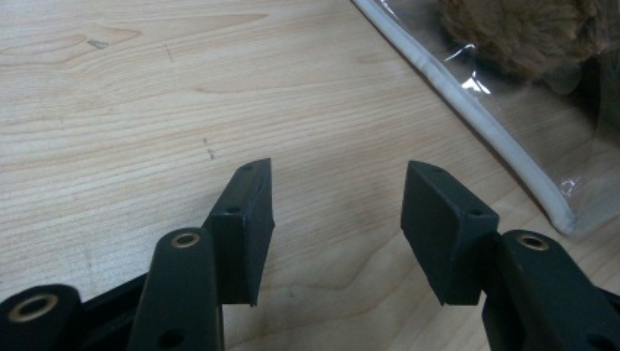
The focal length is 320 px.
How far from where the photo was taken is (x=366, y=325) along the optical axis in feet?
0.35

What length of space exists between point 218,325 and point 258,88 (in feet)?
0.42

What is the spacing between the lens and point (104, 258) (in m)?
0.11

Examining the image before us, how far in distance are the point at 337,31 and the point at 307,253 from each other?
0.462 ft

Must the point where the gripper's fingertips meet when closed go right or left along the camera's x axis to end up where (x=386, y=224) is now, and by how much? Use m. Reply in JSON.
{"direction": "right", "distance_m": 0.021}

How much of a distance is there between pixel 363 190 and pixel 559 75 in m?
0.15

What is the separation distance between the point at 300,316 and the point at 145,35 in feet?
0.52

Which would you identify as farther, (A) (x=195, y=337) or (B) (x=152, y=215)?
(B) (x=152, y=215)

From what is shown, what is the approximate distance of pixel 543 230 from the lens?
0.14 m

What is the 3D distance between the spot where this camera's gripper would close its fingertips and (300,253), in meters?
0.03

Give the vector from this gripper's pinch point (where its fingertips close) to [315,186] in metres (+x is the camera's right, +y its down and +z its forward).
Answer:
(-0.008, -0.002, 0.021)

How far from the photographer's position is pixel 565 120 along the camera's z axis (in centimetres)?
18.2

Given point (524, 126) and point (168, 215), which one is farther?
point (524, 126)

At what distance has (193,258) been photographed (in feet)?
0.21

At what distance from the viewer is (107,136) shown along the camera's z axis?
0.426ft

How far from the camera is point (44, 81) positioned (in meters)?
0.14

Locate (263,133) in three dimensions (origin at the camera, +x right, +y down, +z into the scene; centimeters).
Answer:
(-2.0, -1.9, 14.3)

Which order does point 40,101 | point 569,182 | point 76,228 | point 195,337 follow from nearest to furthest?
1. point 195,337
2. point 76,228
3. point 40,101
4. point 569,182

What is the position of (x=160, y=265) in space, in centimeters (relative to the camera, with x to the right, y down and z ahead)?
(-2.9, 1.8, 6.2)

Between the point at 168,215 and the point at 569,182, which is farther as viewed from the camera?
the point at 569,182

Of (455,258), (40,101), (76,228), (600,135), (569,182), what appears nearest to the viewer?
(455,258)

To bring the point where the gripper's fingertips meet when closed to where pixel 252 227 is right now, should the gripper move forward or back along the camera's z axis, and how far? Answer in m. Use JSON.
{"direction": "back", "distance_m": 0.035}

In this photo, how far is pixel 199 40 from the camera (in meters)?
0.17

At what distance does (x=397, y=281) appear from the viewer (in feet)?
0.38

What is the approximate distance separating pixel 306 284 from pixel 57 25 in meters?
0.18

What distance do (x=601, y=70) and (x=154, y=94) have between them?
23.2 centimetres

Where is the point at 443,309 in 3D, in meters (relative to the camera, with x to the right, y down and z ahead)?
(0.049, 0.049, 0.114)
